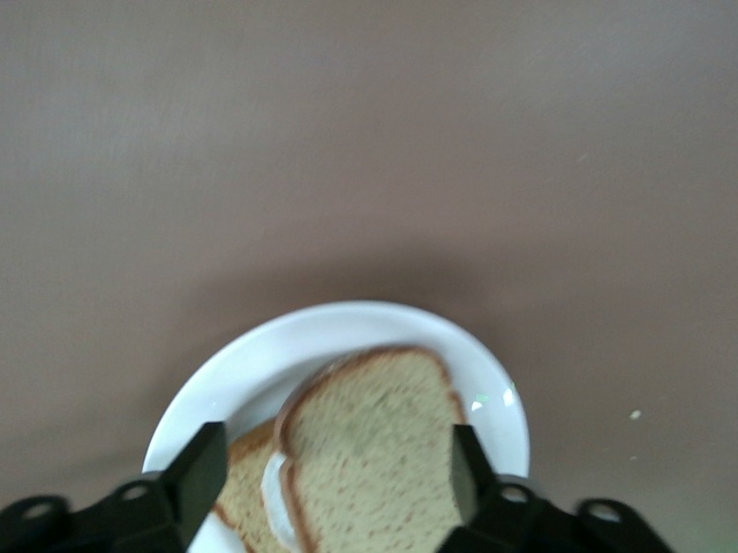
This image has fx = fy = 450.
- jaw tips to the small white plate @ column 255, row 364 forward along the gripper's pointing direction (mm): 74
- sideways move to the small white plate @ column 255, row 364 (mm): left by 50
